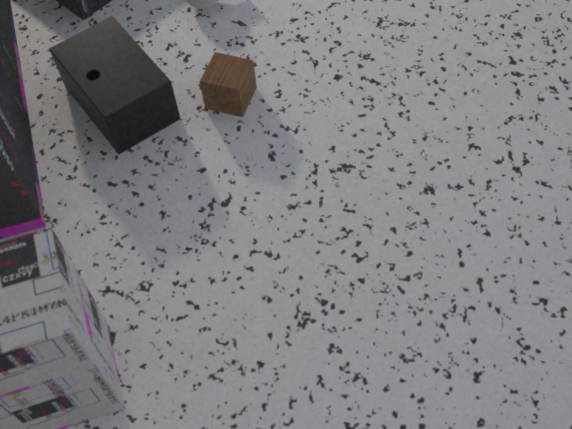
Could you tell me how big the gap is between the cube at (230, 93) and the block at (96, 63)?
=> ~18 millimetres.
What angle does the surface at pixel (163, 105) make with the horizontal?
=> ~90 degrees.
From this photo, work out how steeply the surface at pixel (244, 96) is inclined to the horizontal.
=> ~89 degrees.
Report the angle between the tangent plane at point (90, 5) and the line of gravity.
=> ~0 degrees.
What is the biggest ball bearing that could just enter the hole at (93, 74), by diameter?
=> ~10 millimetres.
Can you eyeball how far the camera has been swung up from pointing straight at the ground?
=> ~32 degrees.
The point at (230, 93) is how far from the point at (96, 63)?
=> ~91 millimetres.
